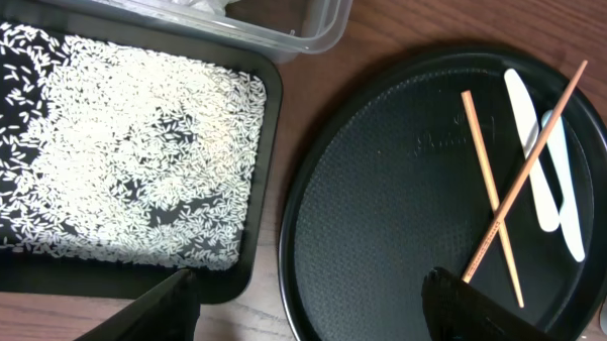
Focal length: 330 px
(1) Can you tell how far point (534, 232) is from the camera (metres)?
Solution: 0.333 metres
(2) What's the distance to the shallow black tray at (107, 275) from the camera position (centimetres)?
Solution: 25.8 centimetres
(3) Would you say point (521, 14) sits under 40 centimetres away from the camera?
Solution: yes
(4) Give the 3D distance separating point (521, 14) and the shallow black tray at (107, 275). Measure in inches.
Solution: 16.9 inches
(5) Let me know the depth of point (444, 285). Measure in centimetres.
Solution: 8.3 centimetres
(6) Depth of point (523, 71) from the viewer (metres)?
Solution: 0.297 metres
